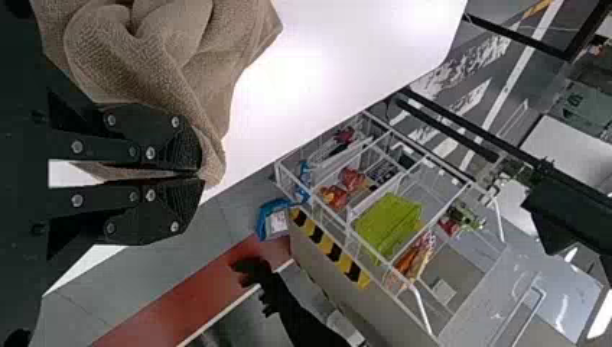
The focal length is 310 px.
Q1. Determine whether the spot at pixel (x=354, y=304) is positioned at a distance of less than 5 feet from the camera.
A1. No.

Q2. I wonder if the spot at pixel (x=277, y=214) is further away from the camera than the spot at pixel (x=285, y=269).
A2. No.

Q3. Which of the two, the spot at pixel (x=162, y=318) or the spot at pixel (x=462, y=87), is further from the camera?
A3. Between the spot at pixel (x=162, y=318) and the spot at pixel (x=462, y=87), the more distant from the lens is the spot at pixel (x=462, y=87).

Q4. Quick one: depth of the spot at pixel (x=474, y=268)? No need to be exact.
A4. From the lens, the spot at pixel (x=474, y=268) is about 7 feet away.

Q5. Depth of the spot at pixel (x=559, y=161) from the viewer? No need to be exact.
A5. In this image, the depth of the spot at pixel (x=559, y=161) is roughly 31 feet.

